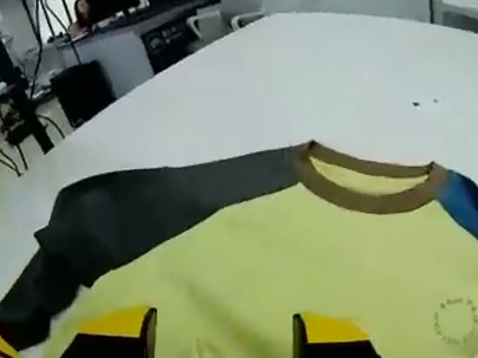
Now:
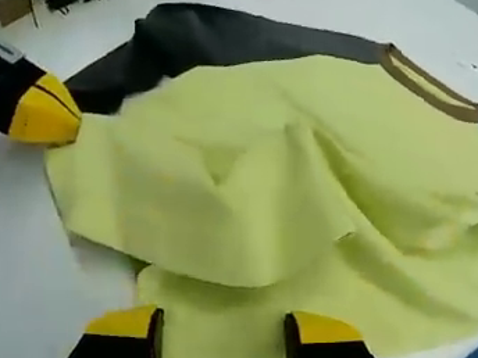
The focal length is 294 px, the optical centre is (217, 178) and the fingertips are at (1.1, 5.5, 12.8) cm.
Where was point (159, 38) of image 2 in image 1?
[60, 249]
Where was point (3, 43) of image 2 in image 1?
out of view
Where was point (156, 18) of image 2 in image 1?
[57, 217]
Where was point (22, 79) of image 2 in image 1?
out of view
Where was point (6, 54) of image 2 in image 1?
out of view
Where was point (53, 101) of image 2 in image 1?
out of view
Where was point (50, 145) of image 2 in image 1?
out of view
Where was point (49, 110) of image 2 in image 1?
out of view
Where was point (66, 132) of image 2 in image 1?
out of view
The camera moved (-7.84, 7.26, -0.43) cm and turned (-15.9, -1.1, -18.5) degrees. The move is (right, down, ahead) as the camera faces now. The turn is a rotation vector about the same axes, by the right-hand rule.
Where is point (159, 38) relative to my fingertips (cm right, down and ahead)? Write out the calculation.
In image 1: (60, 249)
Lens distortion: too large to triangulate
Estimated depth: about 21.7 cm
Right of the camera: about -4.7 cm
Down from the camera: about -11.5 cm
From the fingertips = (right, down, depth) - fingertips = (-4.7, -11.5, 21.7) - (1.1, 5.5, 12.8) = (-5.8, -17.0, 8.9) cm
Would closing now pinch that exact spot? no
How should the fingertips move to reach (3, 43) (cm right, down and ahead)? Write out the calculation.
In image 1: out of view, so can't triangulate
Estimated depth: about 14.5 cm
Right of the camera: about -14.6 cm
Down from the camera: about -9.2 cm
From the fingertips = (right, down, depth) - fingertips = (-14.6, -9.2, 14.5) - (1.1, 5.5, 12.8) = (-15.7, -14.7, 1.7) cm
Would closing now pinch that exact spot? no
